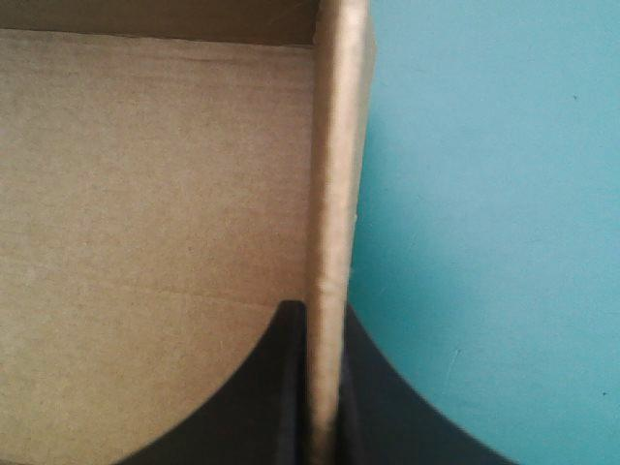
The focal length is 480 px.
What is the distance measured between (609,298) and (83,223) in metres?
0.22

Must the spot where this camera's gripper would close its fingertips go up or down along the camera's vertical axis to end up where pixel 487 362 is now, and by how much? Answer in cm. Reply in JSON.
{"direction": "down", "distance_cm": 3.7}

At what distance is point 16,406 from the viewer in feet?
0.62

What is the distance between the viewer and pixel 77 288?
0.18 m

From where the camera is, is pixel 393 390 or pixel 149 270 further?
pixel 149 270

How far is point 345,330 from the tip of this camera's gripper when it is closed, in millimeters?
23

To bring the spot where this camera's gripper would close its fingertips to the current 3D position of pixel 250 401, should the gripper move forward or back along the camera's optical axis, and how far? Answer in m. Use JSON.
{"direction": "back", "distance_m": 0.047}

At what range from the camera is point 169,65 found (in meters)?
0.18

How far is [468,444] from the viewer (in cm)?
6.5

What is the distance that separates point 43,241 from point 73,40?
0.251 ft

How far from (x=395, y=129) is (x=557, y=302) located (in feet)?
0.35

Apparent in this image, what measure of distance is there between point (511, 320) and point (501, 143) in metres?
0.08

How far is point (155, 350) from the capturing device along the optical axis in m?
0.18

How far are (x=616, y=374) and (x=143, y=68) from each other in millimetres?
231

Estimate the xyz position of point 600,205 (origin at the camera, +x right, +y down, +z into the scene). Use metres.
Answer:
(0.128, -0.002, 0.212)

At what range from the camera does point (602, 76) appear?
21.5 cm

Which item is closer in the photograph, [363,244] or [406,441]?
[406,441]

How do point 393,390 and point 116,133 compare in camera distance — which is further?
point 116,133

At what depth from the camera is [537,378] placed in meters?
0.21

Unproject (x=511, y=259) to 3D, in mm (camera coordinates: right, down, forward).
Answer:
(92, 22, 218)

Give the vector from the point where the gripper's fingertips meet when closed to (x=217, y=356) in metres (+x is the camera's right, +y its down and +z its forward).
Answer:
(-0.036, 0.023, 0.058)

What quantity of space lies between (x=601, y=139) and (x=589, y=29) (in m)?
0.05

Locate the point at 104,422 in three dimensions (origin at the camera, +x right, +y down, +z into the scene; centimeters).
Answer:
(-7.8, 8.1, 18.4)

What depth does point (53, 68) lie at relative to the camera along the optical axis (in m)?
0.18

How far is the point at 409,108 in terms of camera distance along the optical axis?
22.8 cm
